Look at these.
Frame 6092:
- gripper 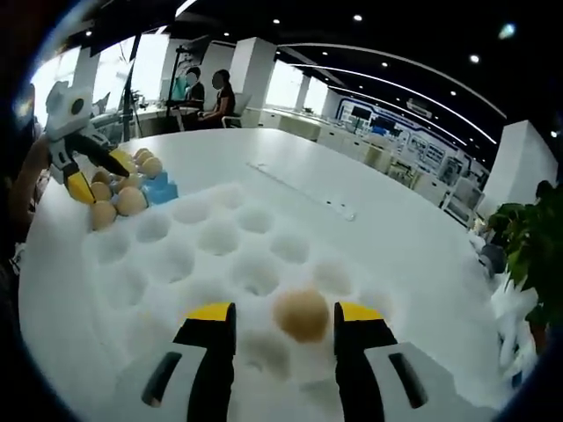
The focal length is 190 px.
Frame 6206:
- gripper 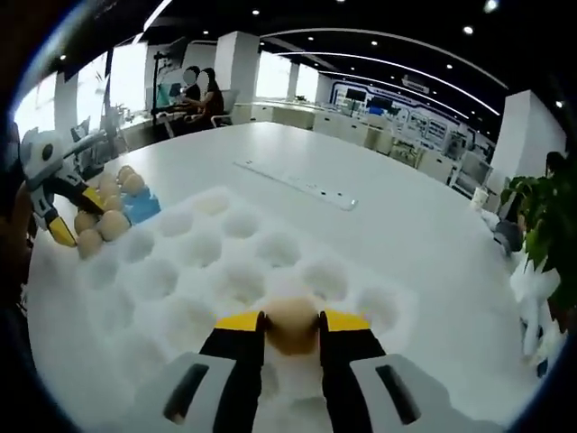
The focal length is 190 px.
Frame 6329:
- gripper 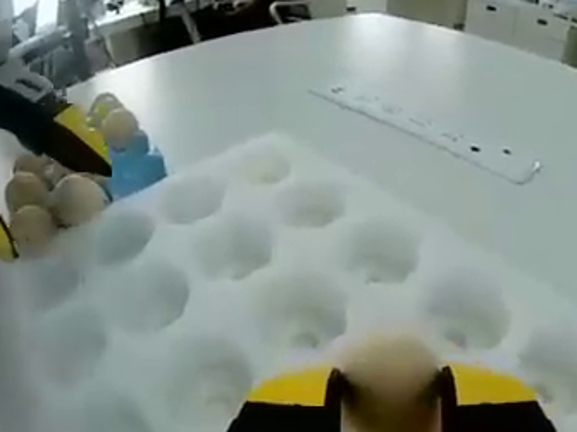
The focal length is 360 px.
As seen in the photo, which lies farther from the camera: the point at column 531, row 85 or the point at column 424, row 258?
the point at column 531, row 85

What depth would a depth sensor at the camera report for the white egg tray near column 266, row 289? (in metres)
0.17 m

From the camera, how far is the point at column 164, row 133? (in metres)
0.38 m

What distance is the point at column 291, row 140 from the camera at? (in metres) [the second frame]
0.66 m

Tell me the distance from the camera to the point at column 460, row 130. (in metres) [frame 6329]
0.34 m

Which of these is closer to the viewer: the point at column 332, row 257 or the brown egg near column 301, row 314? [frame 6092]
the brown egg near column 301, row 314

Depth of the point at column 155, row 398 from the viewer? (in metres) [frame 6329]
0.13 m

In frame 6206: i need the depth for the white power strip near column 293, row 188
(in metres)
0.34 m

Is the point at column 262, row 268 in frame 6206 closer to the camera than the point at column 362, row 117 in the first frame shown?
yes

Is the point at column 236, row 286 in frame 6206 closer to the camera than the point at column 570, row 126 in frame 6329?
yes

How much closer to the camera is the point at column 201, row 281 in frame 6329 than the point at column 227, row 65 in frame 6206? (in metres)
2.60 m

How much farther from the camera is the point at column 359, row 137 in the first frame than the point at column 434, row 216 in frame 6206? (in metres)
1.85 m

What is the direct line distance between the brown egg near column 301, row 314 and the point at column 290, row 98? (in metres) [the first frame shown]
6.40 m

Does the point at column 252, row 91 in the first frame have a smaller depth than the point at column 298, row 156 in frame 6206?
no

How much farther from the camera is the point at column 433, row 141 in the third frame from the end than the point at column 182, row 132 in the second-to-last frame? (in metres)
2.82 m

